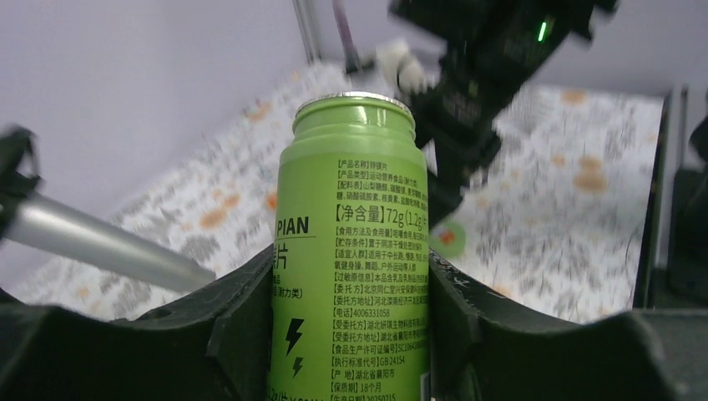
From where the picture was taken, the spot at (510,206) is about 46.1 centimetres away.
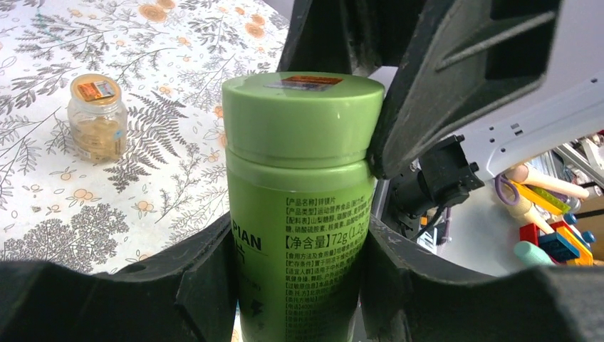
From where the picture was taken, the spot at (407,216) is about 51.7 centimetres away.
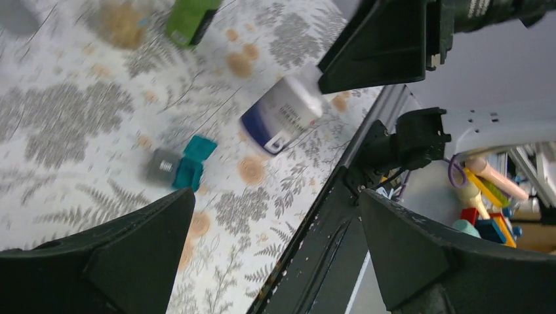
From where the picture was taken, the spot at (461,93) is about 69.8 centimetres away.
